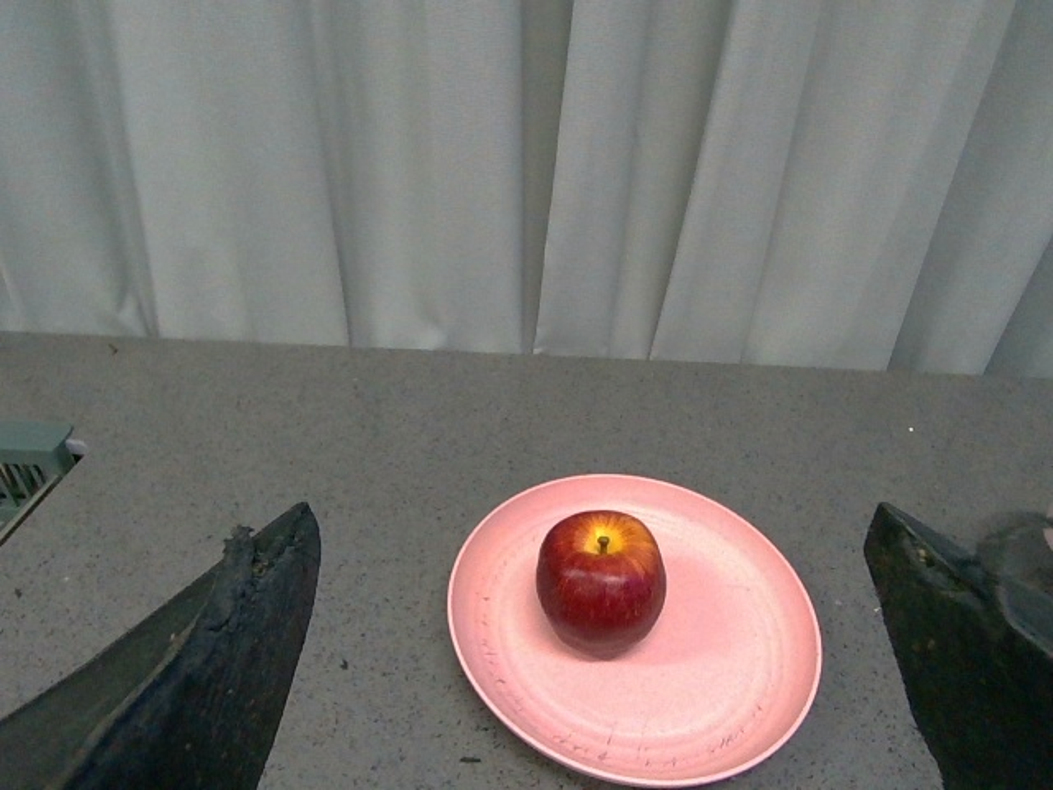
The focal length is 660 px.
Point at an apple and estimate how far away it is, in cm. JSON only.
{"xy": [601, 568], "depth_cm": 36.7}
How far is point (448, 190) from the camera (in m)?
0.619
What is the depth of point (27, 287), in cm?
68.5
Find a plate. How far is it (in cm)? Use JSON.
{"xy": [688, 708], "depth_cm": 37.4}
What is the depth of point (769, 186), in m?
0.606
